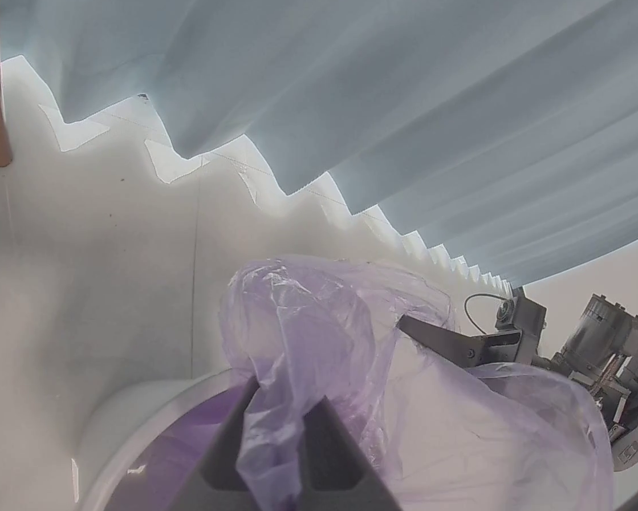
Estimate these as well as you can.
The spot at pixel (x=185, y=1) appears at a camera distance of 245 mm.
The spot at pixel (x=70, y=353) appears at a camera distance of 257 mm.
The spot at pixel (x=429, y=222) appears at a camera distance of 815 mm.
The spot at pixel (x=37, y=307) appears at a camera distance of 241 mm.
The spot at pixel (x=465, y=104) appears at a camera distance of 474 mm.
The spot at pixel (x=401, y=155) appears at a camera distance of 586 mm.
